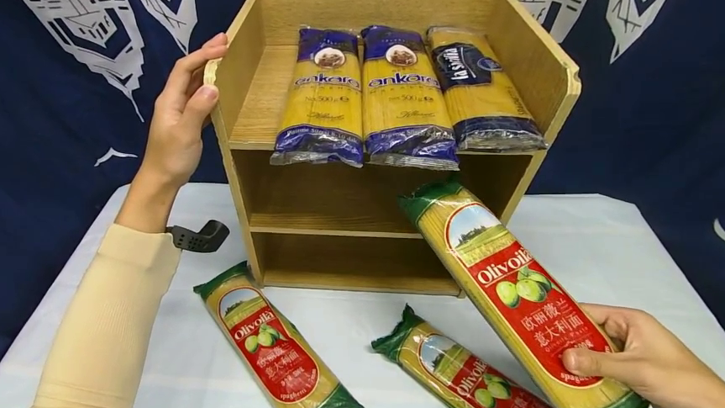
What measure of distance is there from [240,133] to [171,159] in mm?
82

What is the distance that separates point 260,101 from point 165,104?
12.1 cm

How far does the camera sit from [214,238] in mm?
398

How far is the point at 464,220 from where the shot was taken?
1.330 ft

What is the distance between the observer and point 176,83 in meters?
0.34

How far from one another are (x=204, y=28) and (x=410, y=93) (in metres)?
0.32

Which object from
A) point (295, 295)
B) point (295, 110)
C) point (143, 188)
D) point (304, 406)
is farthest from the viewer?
point (295, 295)

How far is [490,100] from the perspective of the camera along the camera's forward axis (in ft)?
1.34

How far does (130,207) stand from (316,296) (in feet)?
1.13

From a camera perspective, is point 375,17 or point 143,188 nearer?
point 143,188

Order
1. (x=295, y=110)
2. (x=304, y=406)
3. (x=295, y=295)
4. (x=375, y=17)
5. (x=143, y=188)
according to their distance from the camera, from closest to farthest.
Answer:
(x=143, y=188)
(x=295, y=110)
(x=304, y=406)
(x=375, y=17)
(x=295, y=295)

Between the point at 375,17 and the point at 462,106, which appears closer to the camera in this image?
the point at 462,106

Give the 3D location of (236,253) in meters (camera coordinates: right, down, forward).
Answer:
(-0.215, 0.095, 0.661)

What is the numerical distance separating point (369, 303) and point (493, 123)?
35.6 cm

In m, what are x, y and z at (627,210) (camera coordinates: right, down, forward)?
(0.481, 0.013, 0.802)

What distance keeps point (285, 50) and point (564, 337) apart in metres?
0.49

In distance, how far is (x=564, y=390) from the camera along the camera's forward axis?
0.37 metres

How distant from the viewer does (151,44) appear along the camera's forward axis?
1.748ft

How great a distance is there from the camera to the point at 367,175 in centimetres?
59.9

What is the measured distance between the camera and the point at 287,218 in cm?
51.3

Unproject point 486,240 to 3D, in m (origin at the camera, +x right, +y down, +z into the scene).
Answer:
(0.118, 0.039, 0.405)

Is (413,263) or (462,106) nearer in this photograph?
(462,106)

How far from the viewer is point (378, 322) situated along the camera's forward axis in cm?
59.0
